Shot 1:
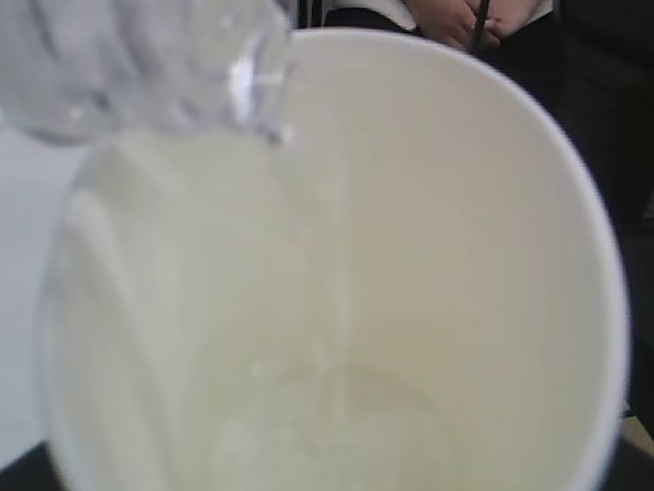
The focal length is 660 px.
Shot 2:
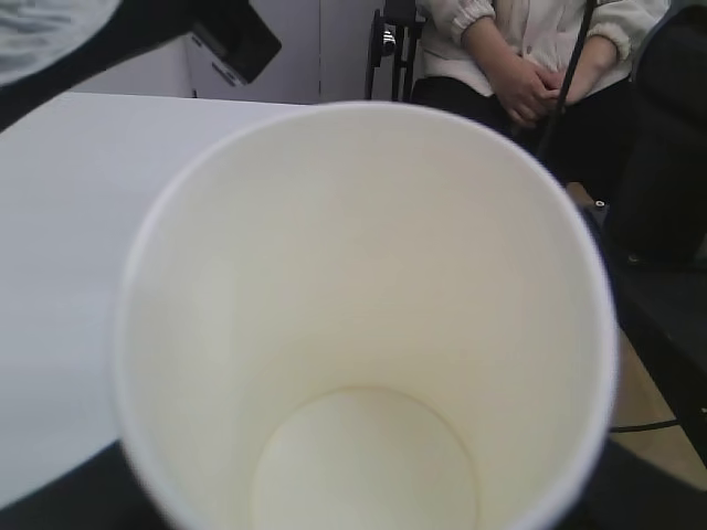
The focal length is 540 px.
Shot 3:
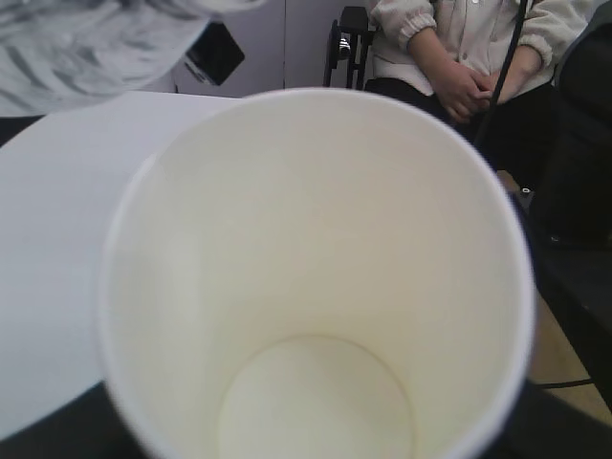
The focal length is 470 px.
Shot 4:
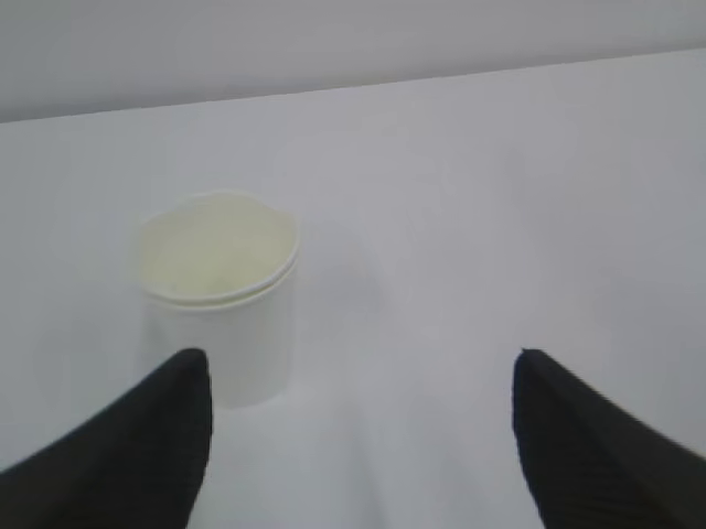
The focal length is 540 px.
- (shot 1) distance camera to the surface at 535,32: 110 cm
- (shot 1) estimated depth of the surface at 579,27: 32 cm
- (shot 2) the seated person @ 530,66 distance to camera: 99 cm
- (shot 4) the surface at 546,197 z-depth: 41 cm
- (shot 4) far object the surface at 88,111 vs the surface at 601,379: the surface at 88,111
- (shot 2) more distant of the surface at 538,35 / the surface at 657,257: the surface at 538,35
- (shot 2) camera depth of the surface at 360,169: 10 cm
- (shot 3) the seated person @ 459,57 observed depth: 106 cm
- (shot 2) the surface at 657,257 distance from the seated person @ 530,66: 71 cm
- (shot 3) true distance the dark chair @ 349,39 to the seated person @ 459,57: 25 cm
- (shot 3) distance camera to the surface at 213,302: 11 cm
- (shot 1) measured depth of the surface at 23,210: 45 cm
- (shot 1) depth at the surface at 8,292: 39 cm
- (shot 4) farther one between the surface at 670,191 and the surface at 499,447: the surface at 670,191
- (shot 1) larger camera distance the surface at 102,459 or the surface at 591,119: the surface at 591,119
